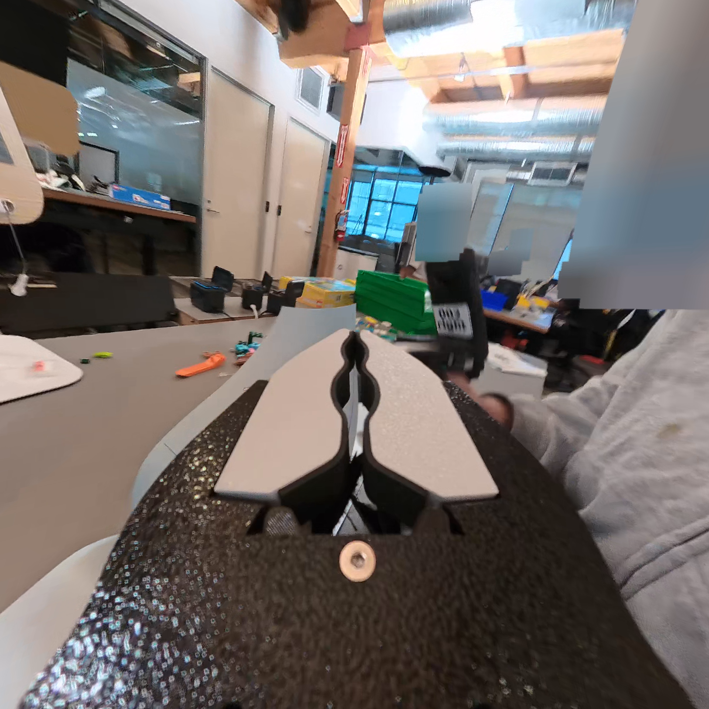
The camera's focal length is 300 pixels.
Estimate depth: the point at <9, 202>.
0.305 m
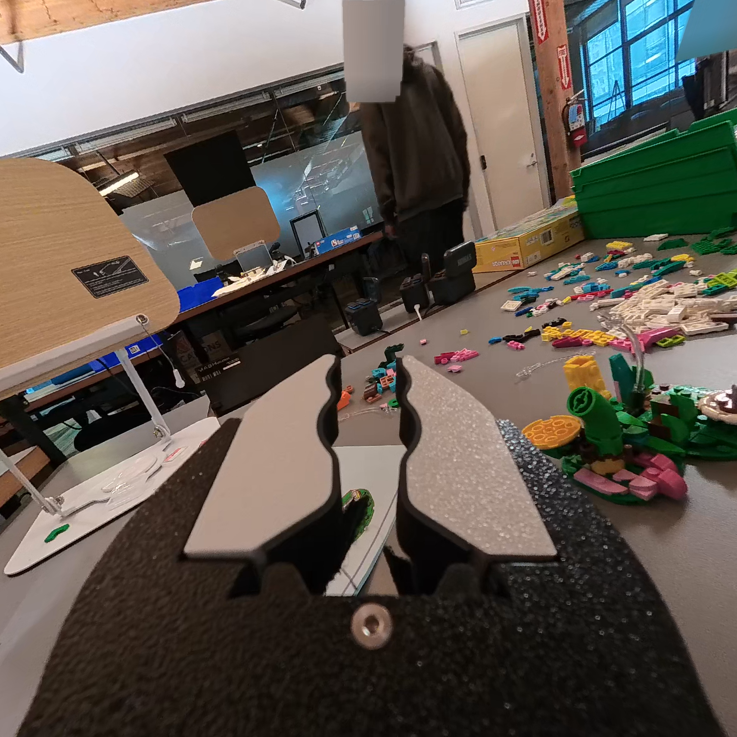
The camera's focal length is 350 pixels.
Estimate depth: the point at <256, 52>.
3.354 m
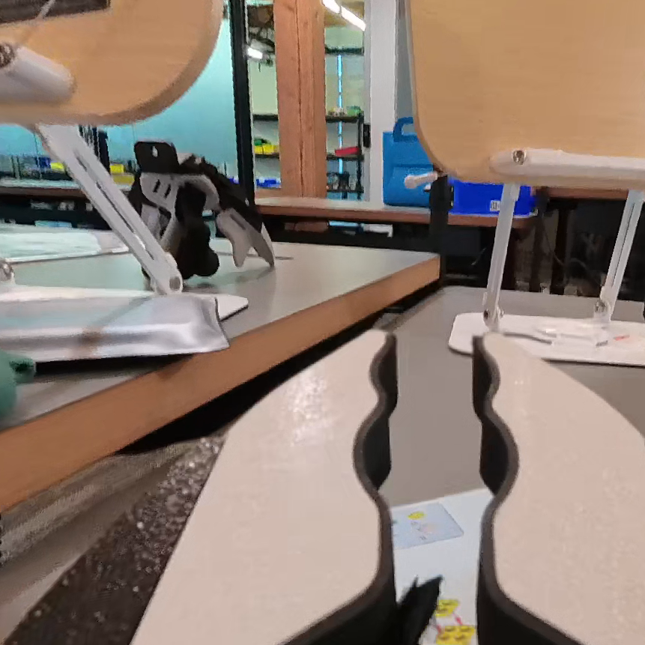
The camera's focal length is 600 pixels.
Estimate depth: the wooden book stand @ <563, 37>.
0.516 m
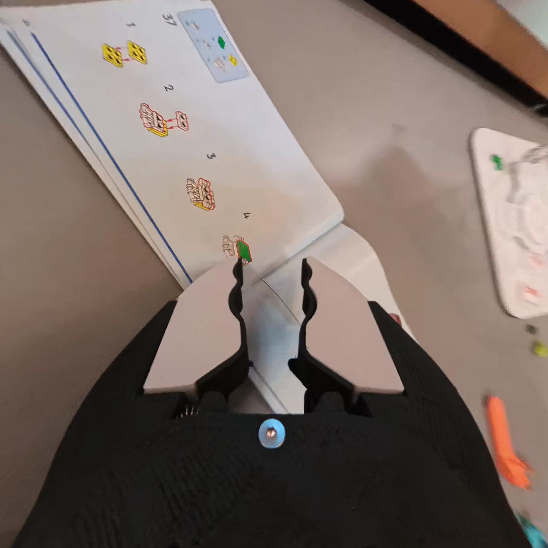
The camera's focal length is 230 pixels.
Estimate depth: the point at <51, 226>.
0.119 m
